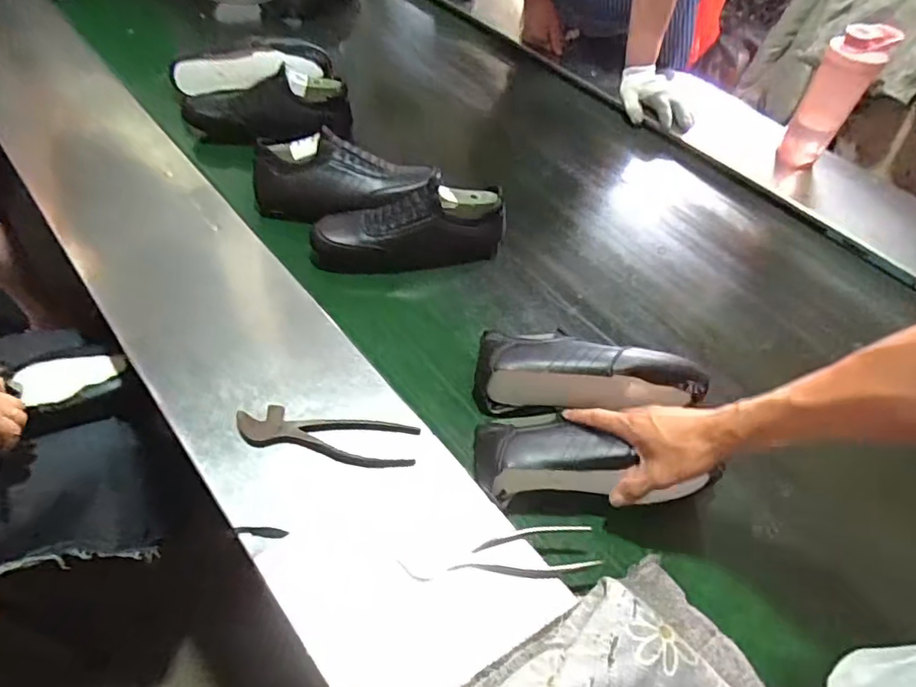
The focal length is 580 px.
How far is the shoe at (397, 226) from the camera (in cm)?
84.1
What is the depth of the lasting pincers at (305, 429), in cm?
63.0
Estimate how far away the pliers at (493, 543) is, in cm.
56.5
